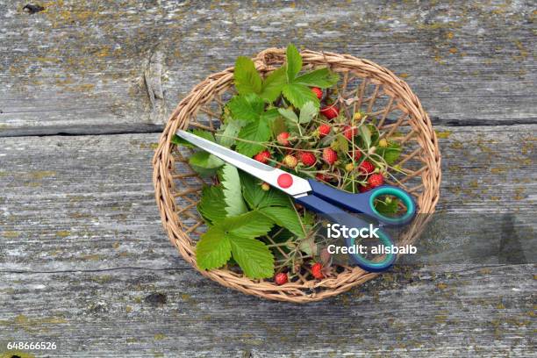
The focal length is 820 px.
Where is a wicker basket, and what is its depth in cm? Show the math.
Pixel: (353, 96)
Edges: (158, 204), (429, 122)
Span in pixels = √((429 − 158)² + (204 − 122)²) = 283 px
Real span ≈ 24.9 cm
Depth = focal length × real span ÷ span in pixels = 820 × 24.9 ÷ 283 = 72.1 cm
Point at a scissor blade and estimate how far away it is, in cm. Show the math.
Pixel: (249, 165)
Edges: (177, 132), (307, 191)
Span in pixels = √((307 − 177)² + (191 − 132)²) = 143 px
Real span ≈ 12.1 cm
Depth = focal length × real span ÷ span in pixels = 820 × 12.1 ÷ 143 = 69.4 cm
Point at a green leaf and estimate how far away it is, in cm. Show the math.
Pixel: (232, 190)
Edges: (227, 164), (237, 214)
Span in pixels = √((237 − 227)² + (214 − 164)²) = 51 px
Real span ≈ 4.3 cm
Depth = focal length × real span ÷ span in pixels = 820 × 4.3 ÷ 51 = 69.1 cm
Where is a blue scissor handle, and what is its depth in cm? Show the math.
Pixel: (367, 201)
Edges: (312, 189), (415, 211)
Span in pixels = √((415 − 312)² + (211 − 189)²) = 105 px
Real span ≈ 8.7 cm
Depth = focal length × real span ÷ span in pixels = 820 × 8.7 ÷ 105 = 67.9 cm
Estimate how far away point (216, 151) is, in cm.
69.9
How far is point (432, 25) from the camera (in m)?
0.799
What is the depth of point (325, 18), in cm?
80.3
